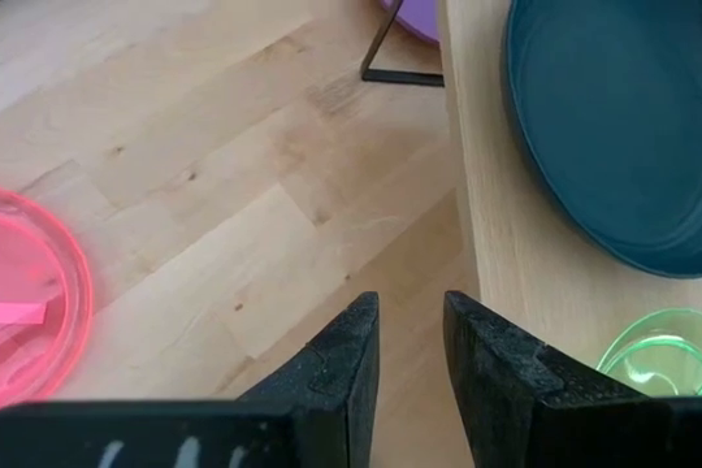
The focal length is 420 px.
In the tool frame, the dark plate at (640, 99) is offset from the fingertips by 14 cm to the right, 5 cm up and 16 cm forward.
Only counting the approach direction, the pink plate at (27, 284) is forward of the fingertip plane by 15 cm.
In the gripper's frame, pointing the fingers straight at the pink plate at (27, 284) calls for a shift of 24 cm to the left and 6 cm down.
